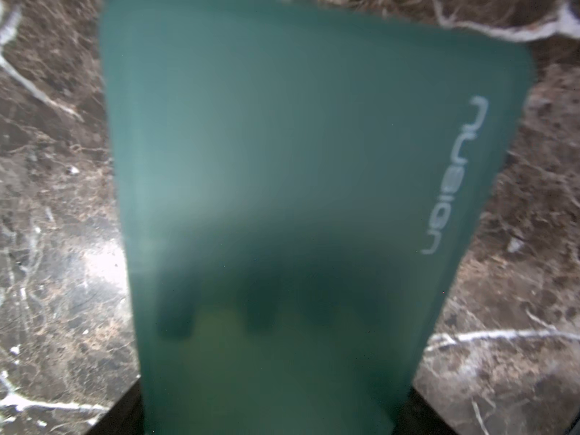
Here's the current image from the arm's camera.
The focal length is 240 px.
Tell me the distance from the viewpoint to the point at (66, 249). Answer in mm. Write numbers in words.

One hundred thirty-seven millimetres

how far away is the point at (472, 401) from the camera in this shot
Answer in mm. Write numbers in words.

One hundred eighty-nine millimetres

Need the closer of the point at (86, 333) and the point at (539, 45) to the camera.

The point at (539, 45)

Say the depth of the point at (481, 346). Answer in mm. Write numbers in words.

One hundred seventy-five millimetres

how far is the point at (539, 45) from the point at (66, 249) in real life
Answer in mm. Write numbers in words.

Two hundred seventy-two millimetres

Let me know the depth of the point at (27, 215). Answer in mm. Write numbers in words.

One hundred thirty millimetres

